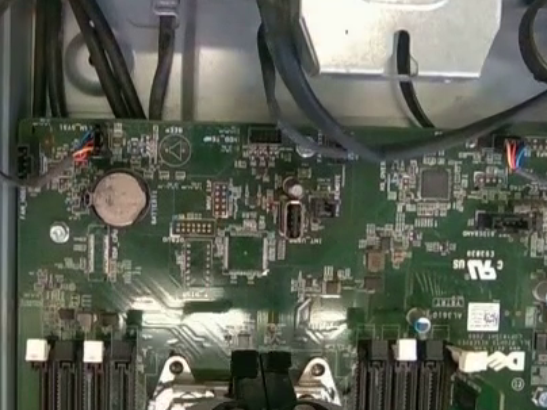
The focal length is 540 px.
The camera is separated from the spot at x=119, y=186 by 197 millimeters.
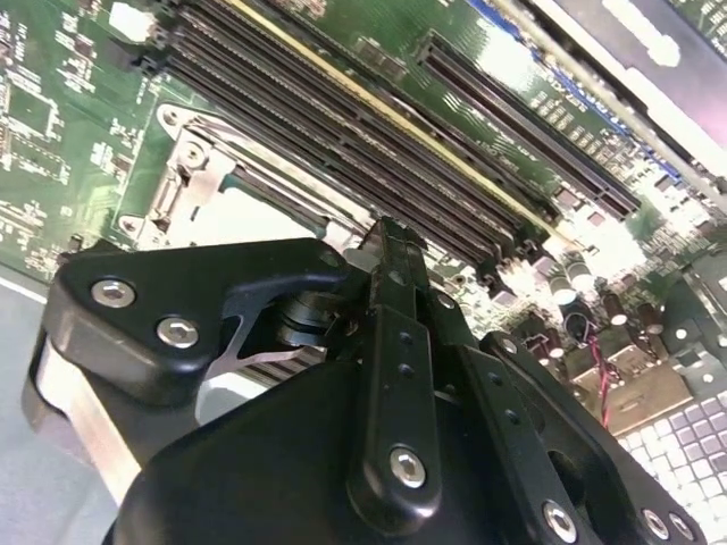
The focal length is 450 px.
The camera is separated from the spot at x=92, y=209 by 185 millimeters.
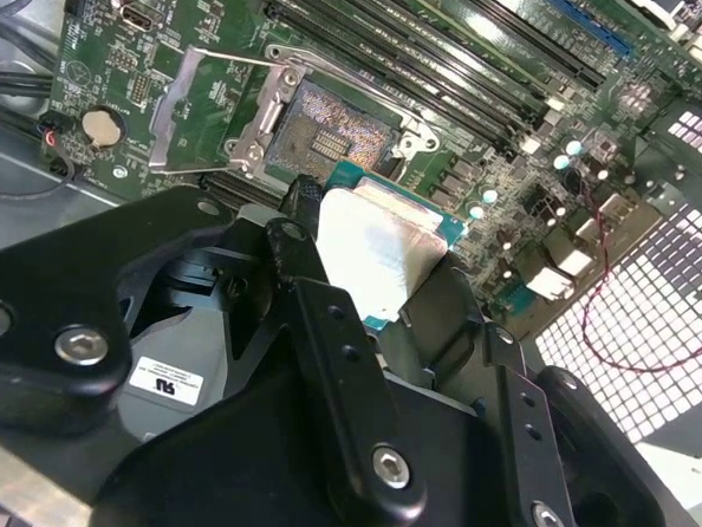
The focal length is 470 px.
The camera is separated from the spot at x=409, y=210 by 138 millimeters.
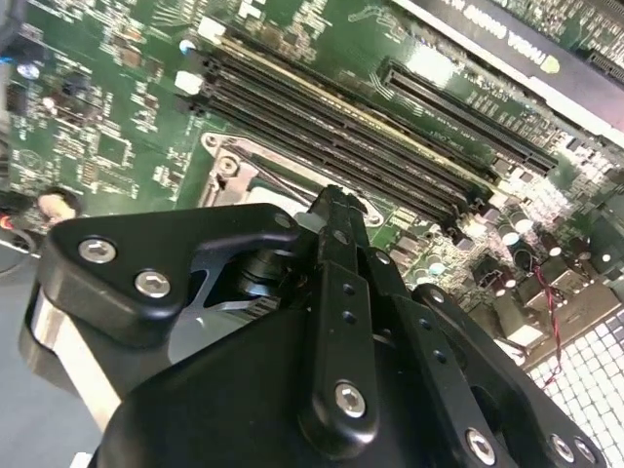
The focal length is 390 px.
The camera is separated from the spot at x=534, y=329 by 211 millimeters.
